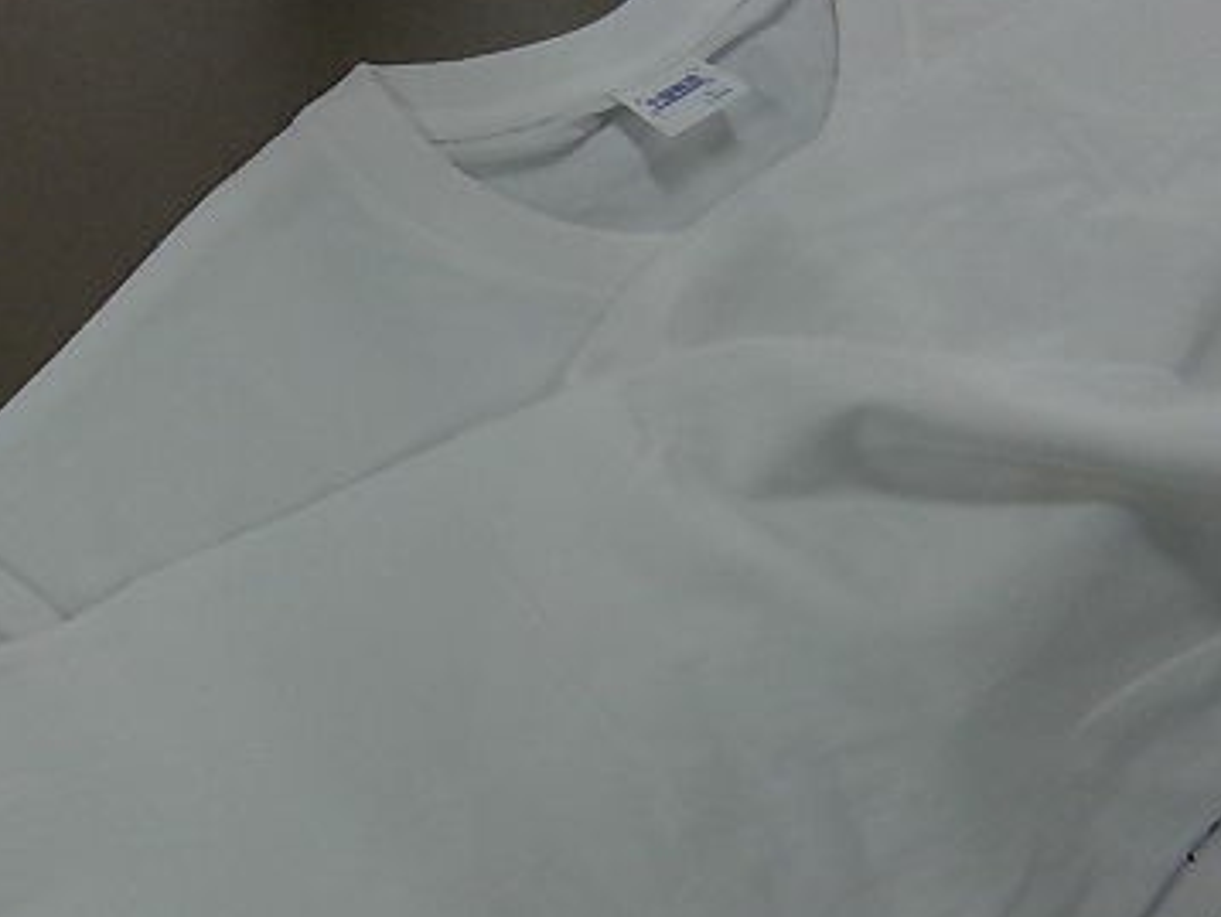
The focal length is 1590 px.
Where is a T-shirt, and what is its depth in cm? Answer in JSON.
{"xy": [625, 615], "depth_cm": 38.9}
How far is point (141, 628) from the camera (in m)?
0.38
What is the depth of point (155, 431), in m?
0.40
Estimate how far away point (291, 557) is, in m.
0.39
